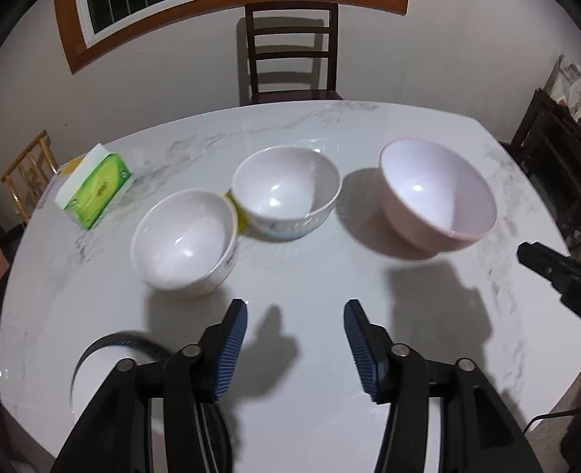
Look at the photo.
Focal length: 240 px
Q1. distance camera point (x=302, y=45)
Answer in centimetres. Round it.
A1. 77

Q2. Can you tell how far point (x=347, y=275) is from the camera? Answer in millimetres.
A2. 244

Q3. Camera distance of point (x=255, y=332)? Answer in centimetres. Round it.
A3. 21

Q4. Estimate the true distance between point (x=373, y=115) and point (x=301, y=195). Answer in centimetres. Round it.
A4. 29

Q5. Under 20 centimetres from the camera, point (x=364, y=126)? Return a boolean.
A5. false

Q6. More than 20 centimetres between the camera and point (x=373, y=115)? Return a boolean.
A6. true

